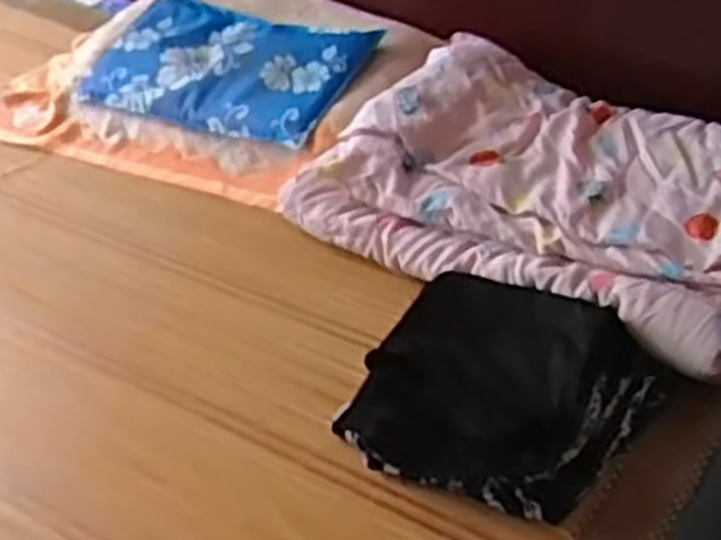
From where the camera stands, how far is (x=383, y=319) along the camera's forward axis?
997mm

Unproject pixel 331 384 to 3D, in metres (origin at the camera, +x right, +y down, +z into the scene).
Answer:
(-0.026, 0.107, 0.939)

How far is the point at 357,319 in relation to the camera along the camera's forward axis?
39.89 inches

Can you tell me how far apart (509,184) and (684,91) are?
1.760 ft

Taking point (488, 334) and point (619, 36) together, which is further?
point (619, 36)

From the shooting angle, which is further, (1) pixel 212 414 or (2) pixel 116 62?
(2) pixel 116 62

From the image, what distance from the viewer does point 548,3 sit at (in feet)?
5.67

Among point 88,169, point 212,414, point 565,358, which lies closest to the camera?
point 565,358

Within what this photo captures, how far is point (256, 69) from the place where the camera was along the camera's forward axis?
1.29m

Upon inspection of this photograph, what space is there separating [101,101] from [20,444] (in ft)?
1.94

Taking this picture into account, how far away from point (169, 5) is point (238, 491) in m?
0.86

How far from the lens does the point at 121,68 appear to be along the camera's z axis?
4.545 ft

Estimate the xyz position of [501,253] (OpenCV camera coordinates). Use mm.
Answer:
(139, -16, 972)

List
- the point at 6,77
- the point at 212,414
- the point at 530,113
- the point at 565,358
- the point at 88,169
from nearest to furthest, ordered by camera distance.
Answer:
1. the point at 565,358
2. the point at 212,414
3. the point at 530,113
4. the point at 88,169
5. the point at 6,77

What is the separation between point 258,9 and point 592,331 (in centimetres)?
83.2

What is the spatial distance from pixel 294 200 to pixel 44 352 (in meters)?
0.30

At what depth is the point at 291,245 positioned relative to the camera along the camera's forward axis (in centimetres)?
113.1

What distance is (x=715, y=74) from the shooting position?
129.4 centimetres

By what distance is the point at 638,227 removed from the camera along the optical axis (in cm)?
90.6

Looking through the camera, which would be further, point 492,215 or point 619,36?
point 619,36

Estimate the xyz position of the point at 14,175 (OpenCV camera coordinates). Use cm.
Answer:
(-44.9, -12.4, 135.5)

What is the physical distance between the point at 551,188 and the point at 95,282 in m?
0.54

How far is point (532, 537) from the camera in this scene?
2.523 ft
